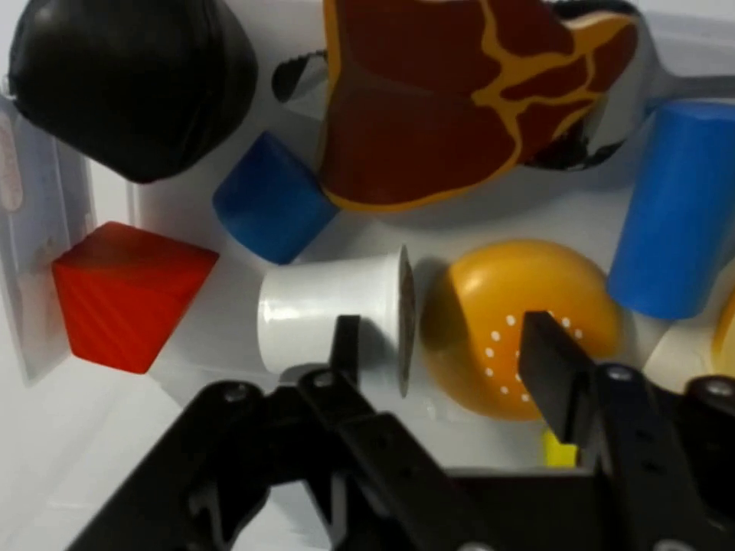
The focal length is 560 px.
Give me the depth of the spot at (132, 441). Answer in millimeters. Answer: Roughly 247 millimetres
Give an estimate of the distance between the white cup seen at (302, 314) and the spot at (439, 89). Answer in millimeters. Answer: Roughly 75 millimetres
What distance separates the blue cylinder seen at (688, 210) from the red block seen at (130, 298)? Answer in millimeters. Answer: Roughly 161 millimetres
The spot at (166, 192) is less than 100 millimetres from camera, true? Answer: No
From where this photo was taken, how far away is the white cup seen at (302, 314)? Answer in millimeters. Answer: Roughly 168 millimetres
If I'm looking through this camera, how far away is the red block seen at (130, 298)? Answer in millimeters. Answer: Roughly 164 millimetres
